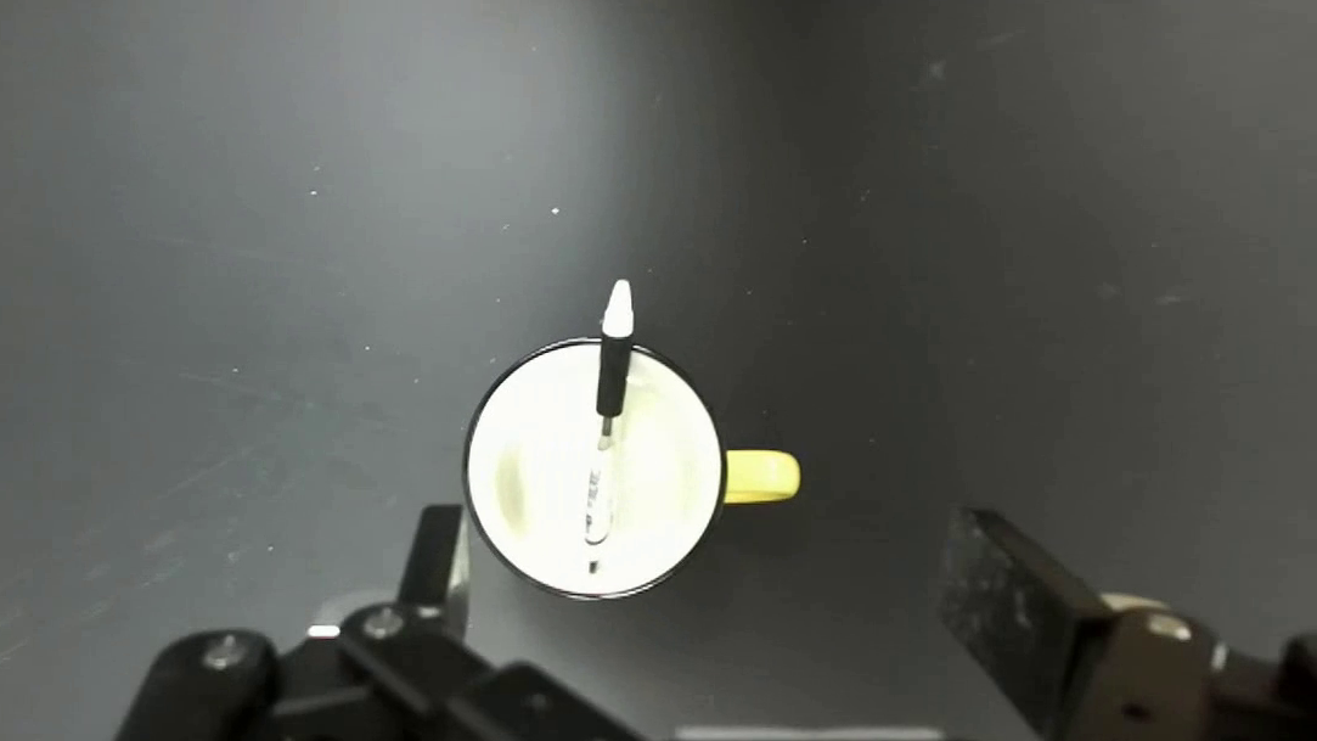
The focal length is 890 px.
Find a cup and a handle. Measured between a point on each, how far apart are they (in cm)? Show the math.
Cup: at (530, 448), depth ≈ 32.5 cm
Handle: at (763, 470), depth ≈ 33.0 cm
Gap across the image ≈ 8.6 cm
Depth gap = 33.0 − 32.5 = 0.5 cm
Total distance = √(gap across the image² + depth gap²) = √(8.6² + 0.5²) = 8.6 cm
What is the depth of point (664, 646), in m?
0.395
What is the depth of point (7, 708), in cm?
41.3
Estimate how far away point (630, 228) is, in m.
0.426
